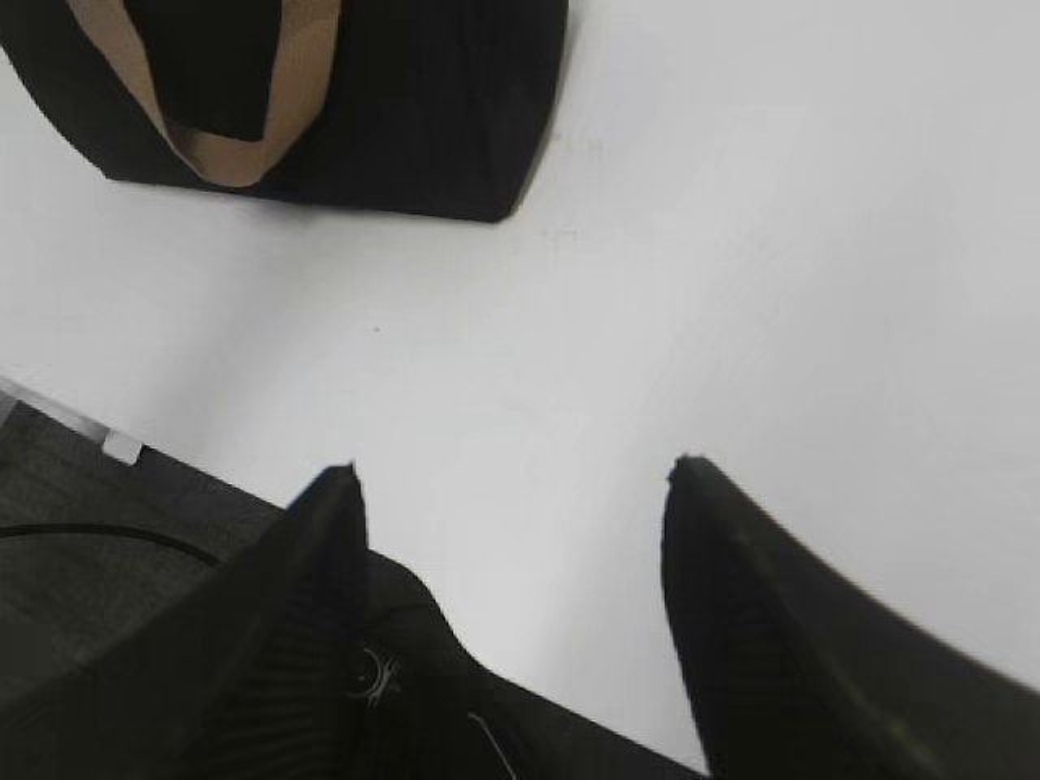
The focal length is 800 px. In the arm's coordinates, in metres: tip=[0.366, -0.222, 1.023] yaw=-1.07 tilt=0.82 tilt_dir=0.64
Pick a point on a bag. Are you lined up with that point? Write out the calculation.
Bag: pixel (410, 106)
Spot straight below the gripper: (586, 627)
Offset right in the picture ~ -0.064 m
Offset up in the picture ~ 0.213 m
Picture right, in the arm's axes = (cos(yaw), sin(yaw)) = (cos(-1.07), sin(-1.07)) = (0.480, -0.877)
Picture up, in the arm's axes = (-sin(yaw), cos(yaw)) = (0.877, 0.480)
Move = offset right * picture right + offset up * picture up = -0.064 * (0.480, -0.877) + 0.213 * (0.877, 0.480) = (0.156, 0.158) m
Target = tip + move = (0.366, -0.222) + (0.156, 0.158) = (0.522, -0.064) m
Distance to move = sqrt(0.156**2 + 0.158**2) = 0.222 m
Lined up (within 0.02 m)? 0.222 >= 0.02, so no
